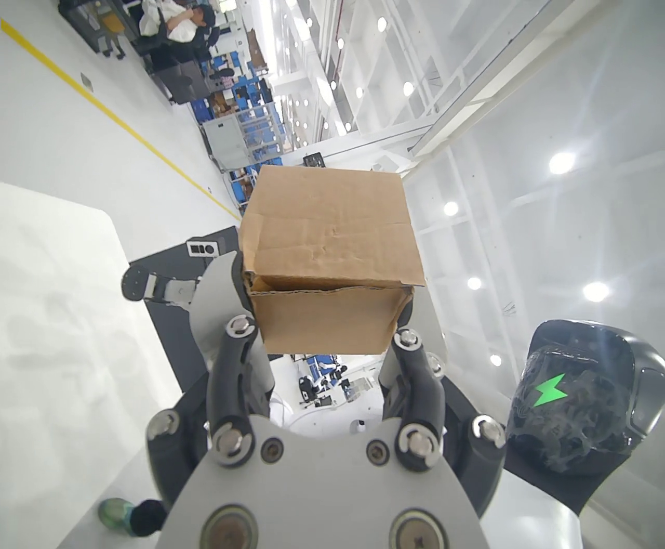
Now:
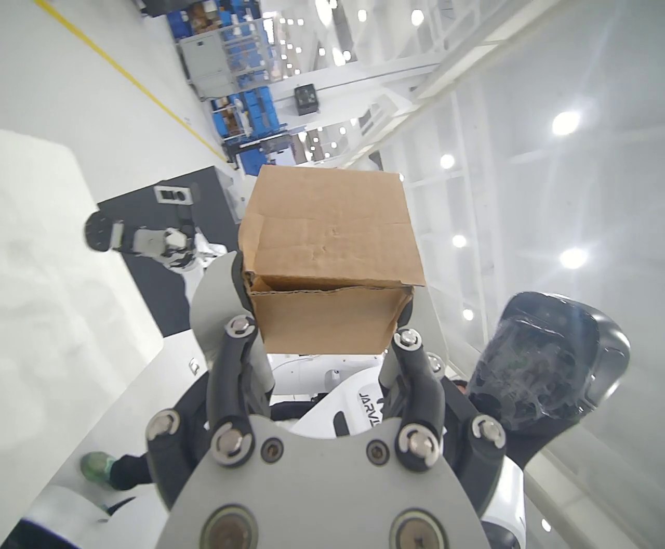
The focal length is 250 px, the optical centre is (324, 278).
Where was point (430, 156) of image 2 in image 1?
[433, 206]
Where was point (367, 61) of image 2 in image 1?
[366, 130]
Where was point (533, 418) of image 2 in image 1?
[580, 454]
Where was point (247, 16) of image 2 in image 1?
[260, 101]
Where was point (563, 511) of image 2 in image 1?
out of view
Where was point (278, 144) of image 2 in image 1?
hidden
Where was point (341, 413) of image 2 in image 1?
hidden
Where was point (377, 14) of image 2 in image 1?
[372, 90]
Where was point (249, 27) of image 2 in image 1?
[263, 110]
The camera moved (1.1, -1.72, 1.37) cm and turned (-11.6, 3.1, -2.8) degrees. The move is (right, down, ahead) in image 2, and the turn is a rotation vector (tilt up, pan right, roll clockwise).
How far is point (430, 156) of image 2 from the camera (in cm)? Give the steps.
Match in image 1: (433, 206)
Lens distortion: small
Without the rotation = (433, 206) rotated by (11.6, -3.1, 2.8) degrees = (430, 155)
Disparity in y = 155 − 156 = -1 px, too small to triangulate
Depth by eye ≈ 713.6 cm
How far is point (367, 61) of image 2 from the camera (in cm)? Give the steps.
Match in image 1: (366, 130)
Lens distortion: too large to triangulate
Depth by eye ≈ 682.6 cm
